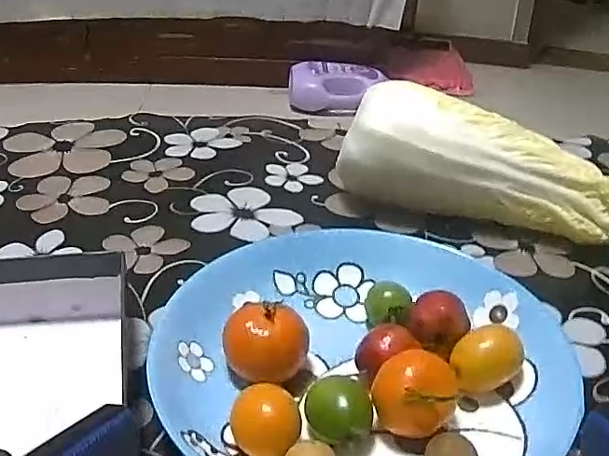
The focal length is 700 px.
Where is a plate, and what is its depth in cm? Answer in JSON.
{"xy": [520, 429], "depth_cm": 31.9}
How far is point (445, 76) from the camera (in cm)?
196.8
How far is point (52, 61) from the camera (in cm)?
173.6
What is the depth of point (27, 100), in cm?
167.8
